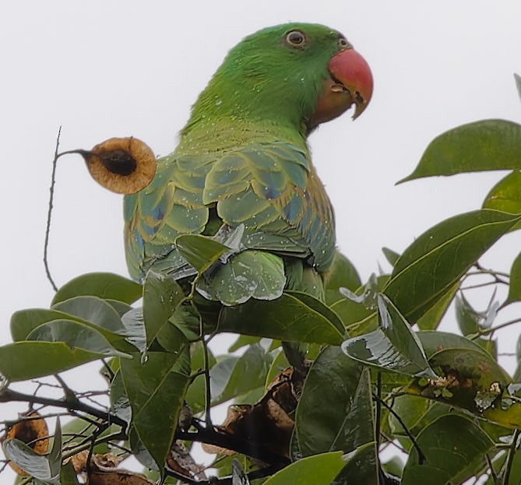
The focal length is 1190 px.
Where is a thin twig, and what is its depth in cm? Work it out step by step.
Position in the image: (50, 213)
Opposite edges: (53, 288), (61, 126)
Apparent size = sqrt((61 - 53)^2 + (288 - 126)^2) = 162 px
True size: about 7.8 cm
Depth = focal length * true size / apparent size = 1190 * 7.8 / 162 = 57.3 cm
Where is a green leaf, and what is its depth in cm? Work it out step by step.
Position in the image: (443, 259)
Opposite edges: (393, 301), (504, 212)
Apparent size = sqrt((504 - 393)^2 + (301 - 212)^2) = 142 px
True size: about 6.6 cm
Depth = focal length * true size / apparent size = 1190 * 6.6 / 142 = 55.3 cm
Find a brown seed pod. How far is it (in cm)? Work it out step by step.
Position in the image: (121, 164)
Opposite edges: (69, 152), (155, 170)
Apparent size = sqrt((155 - 69)^2 + (170 - 152)^2) = 88 px
True size: about 4.3 cm
Depth = focal length * true size / apparent size = 1190 * 4.3 / 88 = 58.1 cm
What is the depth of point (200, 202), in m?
0.70
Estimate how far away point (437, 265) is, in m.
0.55
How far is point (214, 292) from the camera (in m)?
0.55
